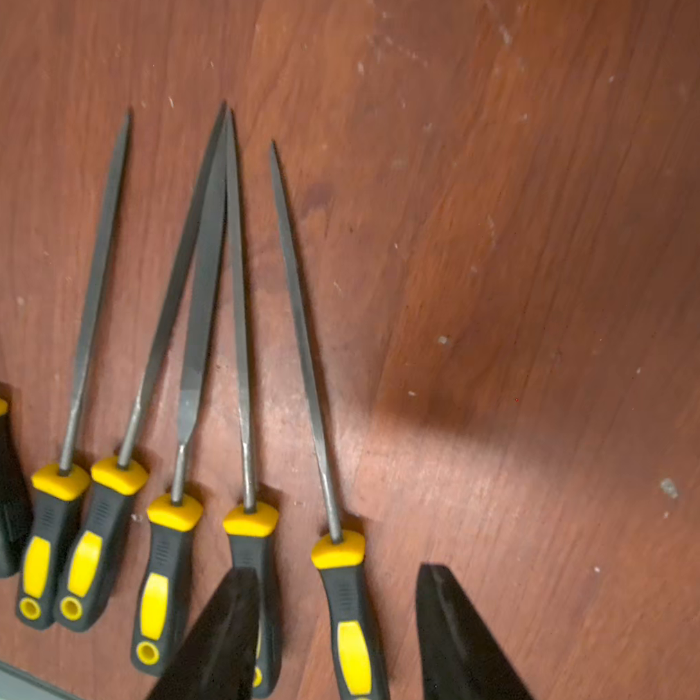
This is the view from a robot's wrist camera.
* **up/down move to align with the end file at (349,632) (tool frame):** 6 cm down
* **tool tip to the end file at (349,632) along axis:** 3 cm
